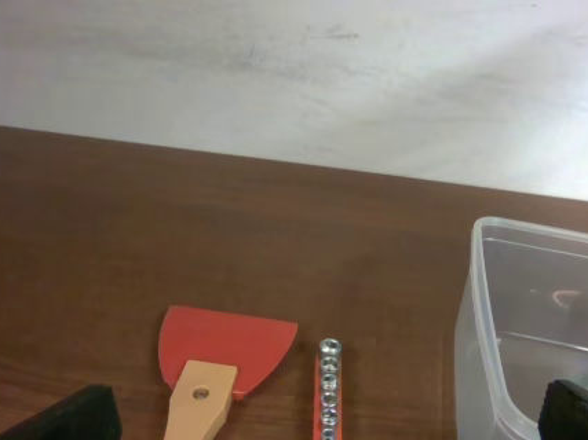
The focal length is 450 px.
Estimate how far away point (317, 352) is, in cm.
33.3
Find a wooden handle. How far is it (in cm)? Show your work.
Location: (201, 392)
Edges: (167, 424), (212, 437)
Span in the image = √((212 − 167)² + (437 − 424)²) = 47 px
Actual span ≈ 2.7 cm
Depth = focal length × actual span ÷ span in the image = 450 × 2.7 ÷ 47 = 25.9 cm
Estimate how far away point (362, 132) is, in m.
0.596
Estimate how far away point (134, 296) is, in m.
0.361
